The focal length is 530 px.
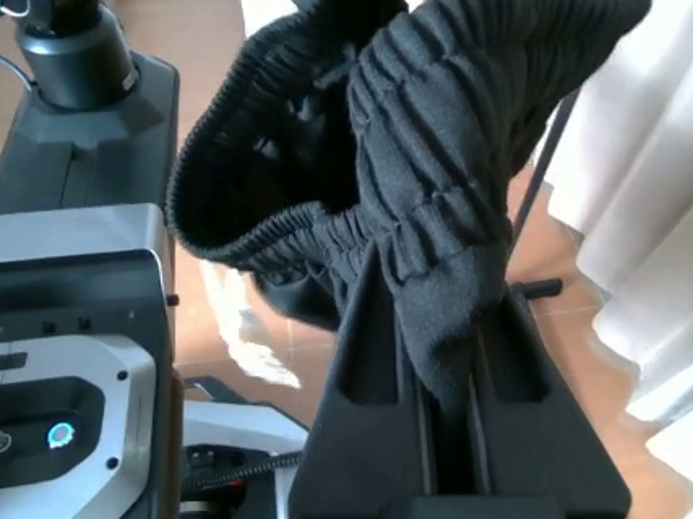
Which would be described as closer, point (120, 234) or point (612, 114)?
point (120, 234)

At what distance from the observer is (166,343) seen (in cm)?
41.6

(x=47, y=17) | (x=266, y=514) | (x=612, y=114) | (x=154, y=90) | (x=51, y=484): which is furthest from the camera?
(x=612, y=114)

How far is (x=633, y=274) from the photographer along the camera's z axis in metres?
1.06

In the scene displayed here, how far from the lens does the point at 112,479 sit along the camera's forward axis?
0.35 metres

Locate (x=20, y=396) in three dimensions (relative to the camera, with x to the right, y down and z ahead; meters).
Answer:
(-0.225, 0.095, 0.376)

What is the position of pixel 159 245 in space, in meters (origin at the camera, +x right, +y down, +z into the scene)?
(-0.151, -0.011, 0.438)

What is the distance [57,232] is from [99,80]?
0.492 ft

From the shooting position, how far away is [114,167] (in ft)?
1.56

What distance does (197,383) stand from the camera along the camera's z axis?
968 millimetres

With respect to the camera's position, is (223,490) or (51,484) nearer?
(51,484)

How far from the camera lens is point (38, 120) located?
1.630ft

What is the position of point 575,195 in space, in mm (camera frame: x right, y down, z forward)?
(589, -165, 1307)

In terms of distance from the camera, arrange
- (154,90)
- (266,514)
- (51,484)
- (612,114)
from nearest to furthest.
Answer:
(51,484) < (154,90) < (266,514) < (612,114)

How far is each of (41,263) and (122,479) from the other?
18.1 cm

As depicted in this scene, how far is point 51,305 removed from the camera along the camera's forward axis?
0.42 m

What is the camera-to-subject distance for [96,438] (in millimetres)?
362

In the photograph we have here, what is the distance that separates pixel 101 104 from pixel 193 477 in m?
0.62

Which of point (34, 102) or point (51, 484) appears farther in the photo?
point (34, 102)

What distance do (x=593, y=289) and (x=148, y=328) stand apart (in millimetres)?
1144

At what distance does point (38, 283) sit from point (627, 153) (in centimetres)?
111.5

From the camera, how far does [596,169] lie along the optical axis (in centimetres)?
120.7

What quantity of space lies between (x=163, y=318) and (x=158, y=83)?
9.87 inches
